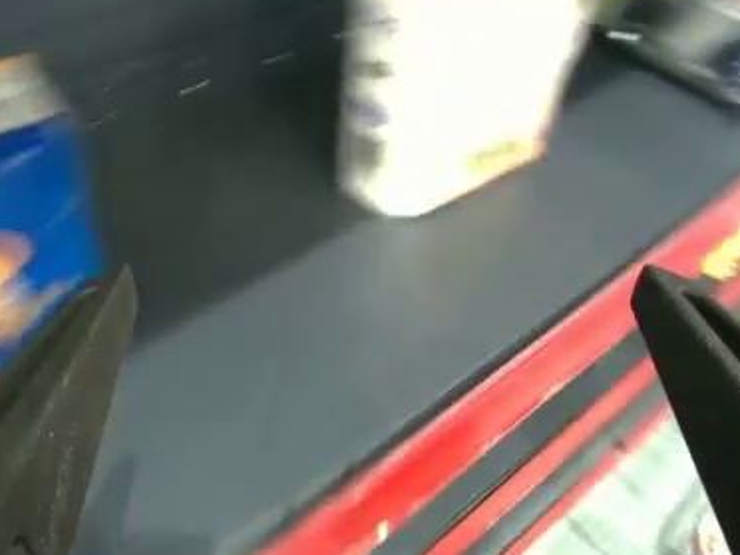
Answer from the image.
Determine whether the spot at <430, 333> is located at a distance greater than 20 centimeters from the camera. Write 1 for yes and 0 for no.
1
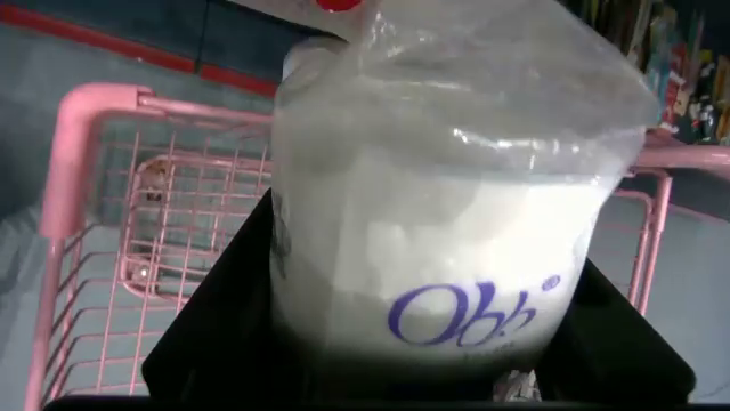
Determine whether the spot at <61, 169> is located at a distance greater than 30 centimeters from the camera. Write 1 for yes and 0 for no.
0
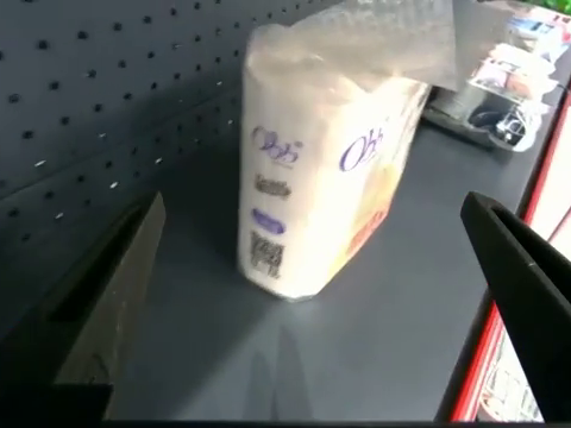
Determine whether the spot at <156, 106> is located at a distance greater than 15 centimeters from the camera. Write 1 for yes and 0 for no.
1
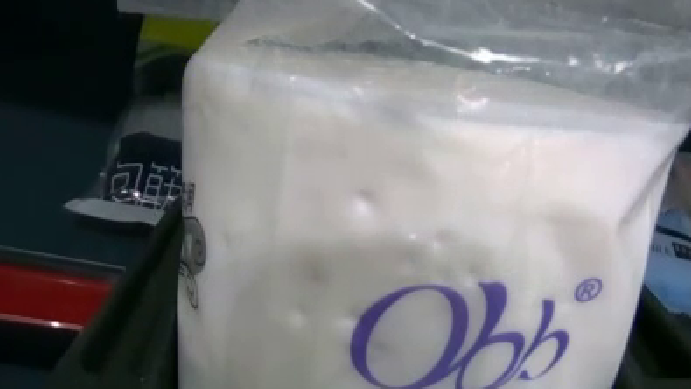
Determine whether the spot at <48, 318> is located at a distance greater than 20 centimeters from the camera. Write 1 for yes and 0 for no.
1
